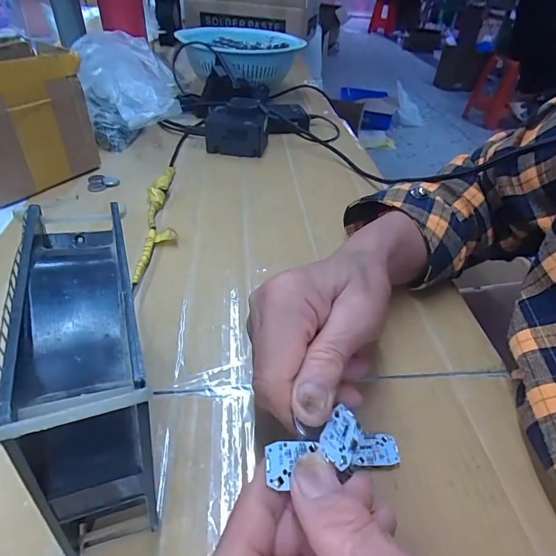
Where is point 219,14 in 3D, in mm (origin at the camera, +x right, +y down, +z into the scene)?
(-164, -734, 1062)

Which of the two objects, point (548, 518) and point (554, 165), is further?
point (554, 165)

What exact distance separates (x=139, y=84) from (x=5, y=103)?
7.07 inches

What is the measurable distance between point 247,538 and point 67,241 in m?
0.149

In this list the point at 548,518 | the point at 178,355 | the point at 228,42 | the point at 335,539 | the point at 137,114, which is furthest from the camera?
the point at 228,42

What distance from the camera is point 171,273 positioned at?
32.3cm

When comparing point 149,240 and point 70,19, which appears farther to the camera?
point 70,19

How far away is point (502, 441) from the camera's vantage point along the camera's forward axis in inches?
9.06

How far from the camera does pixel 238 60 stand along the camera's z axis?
61.6 centimetres

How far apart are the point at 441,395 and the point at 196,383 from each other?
0.163 metres

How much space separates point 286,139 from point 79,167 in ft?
0.942

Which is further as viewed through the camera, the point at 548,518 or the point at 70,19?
the point at 70,19

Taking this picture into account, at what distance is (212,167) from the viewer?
49.6 cm

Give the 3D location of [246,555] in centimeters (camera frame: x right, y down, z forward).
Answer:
(-1.0, 9.1, 12.5)

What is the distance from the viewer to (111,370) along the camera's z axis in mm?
133

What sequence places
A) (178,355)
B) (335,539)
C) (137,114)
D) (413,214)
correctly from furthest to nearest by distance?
(137,114) → (413,214) → (178,355) → (335,539)

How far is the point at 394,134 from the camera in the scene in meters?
2.613

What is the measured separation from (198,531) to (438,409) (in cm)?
16.0

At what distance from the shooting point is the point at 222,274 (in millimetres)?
329

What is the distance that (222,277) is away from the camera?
0.326 m

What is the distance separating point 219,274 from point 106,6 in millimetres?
560

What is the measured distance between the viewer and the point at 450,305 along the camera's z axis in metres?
0.315

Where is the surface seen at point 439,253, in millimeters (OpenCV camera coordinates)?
(125, -19, 293)
